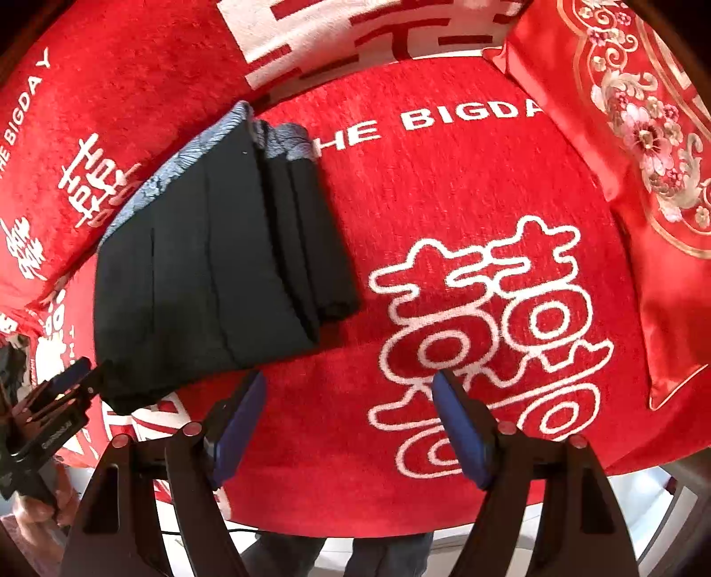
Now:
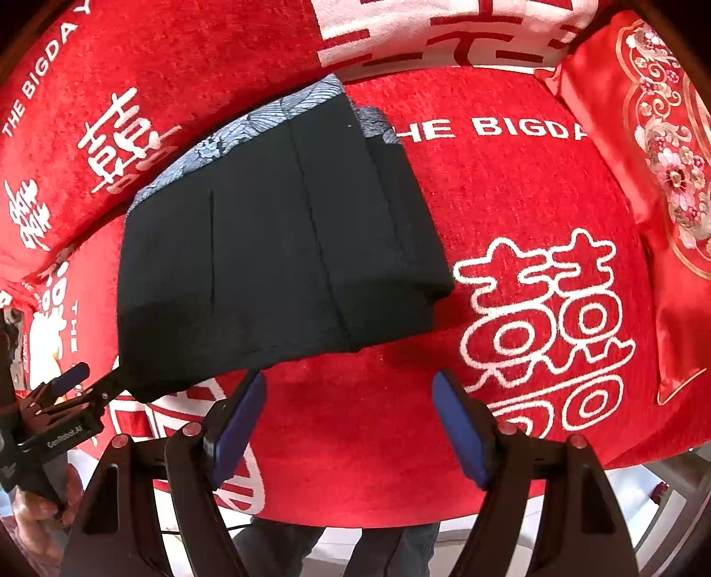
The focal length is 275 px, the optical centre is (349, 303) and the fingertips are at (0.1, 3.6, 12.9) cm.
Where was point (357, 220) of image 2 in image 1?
[242, 245]
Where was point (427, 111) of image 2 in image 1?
[354, 115]
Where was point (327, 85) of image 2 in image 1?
[233, 114]
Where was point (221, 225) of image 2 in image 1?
[156, 259]
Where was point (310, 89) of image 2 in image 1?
[221, 121]
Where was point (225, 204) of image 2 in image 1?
[159, 239]
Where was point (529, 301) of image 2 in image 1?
[460, 306]
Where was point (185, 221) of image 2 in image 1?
[135, 256]
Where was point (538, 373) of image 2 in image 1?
[478, 387]
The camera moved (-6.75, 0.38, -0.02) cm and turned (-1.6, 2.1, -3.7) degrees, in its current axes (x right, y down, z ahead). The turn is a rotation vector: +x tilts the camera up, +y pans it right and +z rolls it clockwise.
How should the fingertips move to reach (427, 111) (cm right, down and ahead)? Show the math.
Match in image 1: (354, 115)
Lens distortion: too large to triangulate
Depth by eye ≈ 21.3 cm
Right of the camera ≈ 7.7 cm
Down from the camera ≈ -18.8 cm
Offset = (right, down, depth) - fingertips = (7.7, -18.8, 21.3) - (0.1, 3.6, 12.9) = (7.6, -22.4, 8.4) cm
Between the fingers? no
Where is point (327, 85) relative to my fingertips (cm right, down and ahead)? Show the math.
Match in image 1: (233, 114)
Lens distortion: too large to triangulate
Depth by eye ≈ 14.9 cm
Right of the camera ≈ -1.5 cm
Down from the camera ≈ -15.5 cm
Offset = (right, down, depth) - fingertips = (-1.5, -15.5, 14.9) - (0.1, 3.6, 12.9) = (-1.6, -19.1, 2.0) cm
Between the fingers? no
